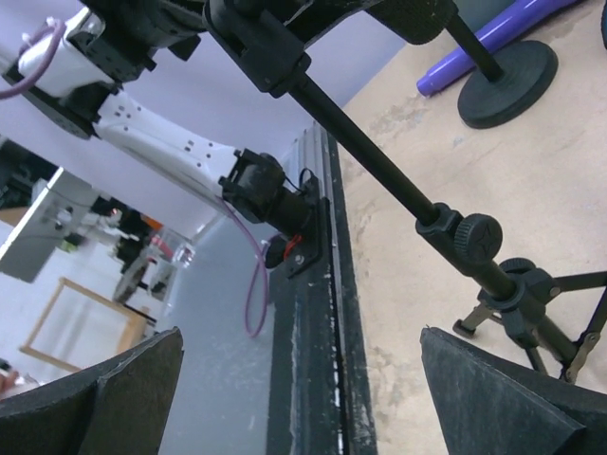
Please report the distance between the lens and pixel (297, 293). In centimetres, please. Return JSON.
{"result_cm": 57.5}

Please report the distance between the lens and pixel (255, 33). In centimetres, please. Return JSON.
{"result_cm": 16.1}

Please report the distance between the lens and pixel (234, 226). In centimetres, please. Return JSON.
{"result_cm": 93.9}

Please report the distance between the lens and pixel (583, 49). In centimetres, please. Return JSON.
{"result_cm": 39.7}

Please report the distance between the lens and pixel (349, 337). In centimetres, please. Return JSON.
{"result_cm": 45.4}

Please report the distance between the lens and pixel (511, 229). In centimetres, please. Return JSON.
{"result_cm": 35.8}

